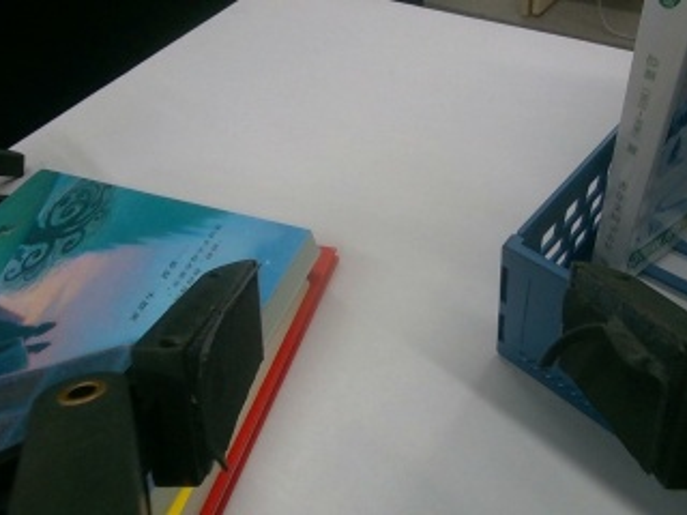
How far does the camera sit from the spot @ (537,290)?
=> about 16.8 cm
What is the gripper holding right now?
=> Nothing; its jaws are open.
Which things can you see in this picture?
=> Books, a blue plastic basket, a white table and black gripper fingers.
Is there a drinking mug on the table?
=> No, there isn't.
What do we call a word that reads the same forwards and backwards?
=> It is called a palindrome, like "level".
Q: distance between the spot @ (537,290) and the teal book @ (97,280)?
=> about 23.3 cm
